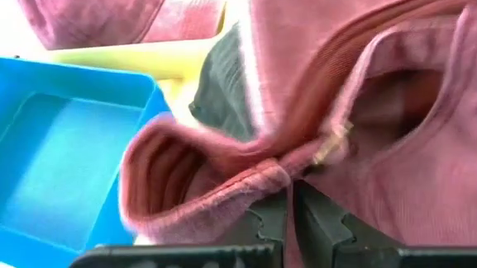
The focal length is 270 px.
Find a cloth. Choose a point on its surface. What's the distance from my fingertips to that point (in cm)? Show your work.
Where the fingertips would meet: pixel (291, 190), depth ≈ 11.0 cm
Cloth: pixel (78, 21), depth ≈ 27.1 cm
Ahead = object depth - fingertip depth = 27.1 - 11.0 = 16.1 cm
Right of the fingertips ≈ -20.4 cm
Down from the fingertips ≈ -14.5 cm
Distance = sqrt(ahead^2 + right^2 + down^2) = sqrt(16.1^2 + (-20.4)^2 + (-14.5)^2) = 29.8 cm
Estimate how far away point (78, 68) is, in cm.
26.9
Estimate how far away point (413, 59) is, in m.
0.106
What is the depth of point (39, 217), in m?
0.281
